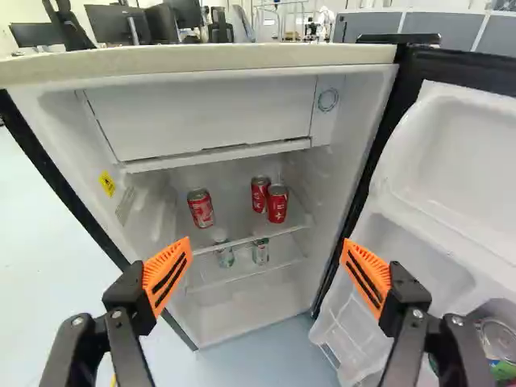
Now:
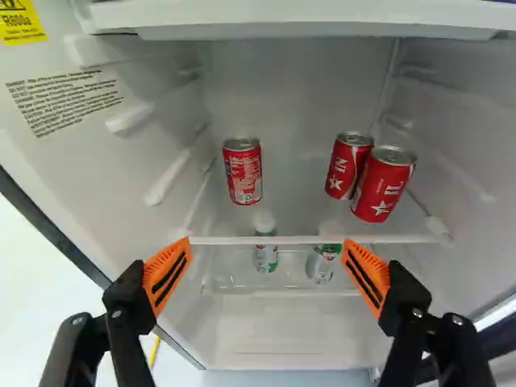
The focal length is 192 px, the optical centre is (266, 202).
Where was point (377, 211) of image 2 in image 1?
[278, 217]
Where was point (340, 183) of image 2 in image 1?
[259, 204]
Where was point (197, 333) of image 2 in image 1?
[189, 318]
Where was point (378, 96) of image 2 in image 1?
hidden
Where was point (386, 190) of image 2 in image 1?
[277, 207]
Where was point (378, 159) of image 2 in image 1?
[270, 193]
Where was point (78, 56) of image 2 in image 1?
[124, 186]
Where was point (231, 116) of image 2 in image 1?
[184, 168]
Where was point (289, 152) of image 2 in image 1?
[229, 184]
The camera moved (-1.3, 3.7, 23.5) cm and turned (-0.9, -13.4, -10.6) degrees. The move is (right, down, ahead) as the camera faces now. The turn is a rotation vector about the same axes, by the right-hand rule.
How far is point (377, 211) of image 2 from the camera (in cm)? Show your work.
Same point in image 1: (278, 217)
Lens distortion: small
Corrected for the turn = (278, 217) rotated by (0.9, 13.4, 10.6) degrees = (321, 221)
Disparity in x = 321 - 377 = -56 px
Pixels from centre = 321 - 266 = 55 px
Depth = (focal length · move right - pixels from centre · move ahead) / disparity = (192 · (-1.3) - 55 · 23.5) / (-56) = (-249.6 - 1292.5) / (-56) = -1542.1 / (-56) = 27.5 cm
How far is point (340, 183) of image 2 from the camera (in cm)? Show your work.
Same point in image 1: (259, 204)
Lens distortion: small
Corrected for the turn = (259, 204) rotated by (0.9, 13.4, 10.6) degrees = (304, 204)
Disparity in x = 304 - 340 = -36 px
Pixels from centre = 304 - 266 = 38 px
Depth = (focal length · move right - pixels from centre · move ahead) / disparity = (192 · (-1.3) - 38 · 23.5) / (-36) = (-249.6 - 893) / (-36) = -1142.6 / (-36) = 31.7 cm
